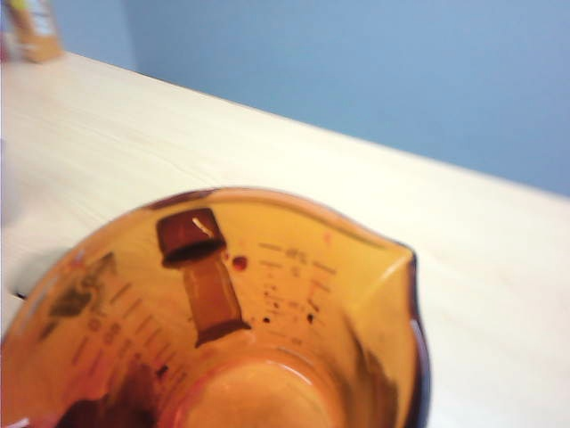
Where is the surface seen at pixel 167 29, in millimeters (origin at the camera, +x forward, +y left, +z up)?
(2204, 662, 989)

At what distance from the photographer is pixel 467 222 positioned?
1.631 feet

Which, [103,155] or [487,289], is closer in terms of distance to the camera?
[487,289]

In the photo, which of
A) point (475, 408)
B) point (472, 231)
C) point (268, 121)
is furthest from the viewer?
point (268, 121)

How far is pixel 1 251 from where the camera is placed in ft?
1.481

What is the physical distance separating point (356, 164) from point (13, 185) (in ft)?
1.549

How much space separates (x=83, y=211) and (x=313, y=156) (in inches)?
12.67

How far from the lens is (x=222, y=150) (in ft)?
2.046

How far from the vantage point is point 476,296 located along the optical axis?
409mm

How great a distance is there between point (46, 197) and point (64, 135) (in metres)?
0.168

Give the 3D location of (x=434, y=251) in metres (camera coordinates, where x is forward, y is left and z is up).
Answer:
(0.458, -0.162, -0.044)

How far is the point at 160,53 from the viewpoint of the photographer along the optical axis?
2.367 metres

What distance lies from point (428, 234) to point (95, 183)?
0.440 meters

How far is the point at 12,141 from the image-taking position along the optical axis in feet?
2.080

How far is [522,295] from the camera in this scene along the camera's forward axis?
0.410 meters

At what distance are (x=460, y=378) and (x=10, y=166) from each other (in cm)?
62.8

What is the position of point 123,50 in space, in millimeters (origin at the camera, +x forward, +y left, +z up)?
(2495, 1022, 994)

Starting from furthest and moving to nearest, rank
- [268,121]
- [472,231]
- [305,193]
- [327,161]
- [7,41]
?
[7,41]
[268,121]
[327,161]
[305,193]
[472,231]

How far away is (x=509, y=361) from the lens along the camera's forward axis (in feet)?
1.158

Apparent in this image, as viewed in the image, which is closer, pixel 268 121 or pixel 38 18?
pixel 268 121

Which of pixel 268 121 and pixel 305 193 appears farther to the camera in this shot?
pixel 268 121

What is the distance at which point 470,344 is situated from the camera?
36.6 centimetres

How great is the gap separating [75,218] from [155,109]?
0.300m
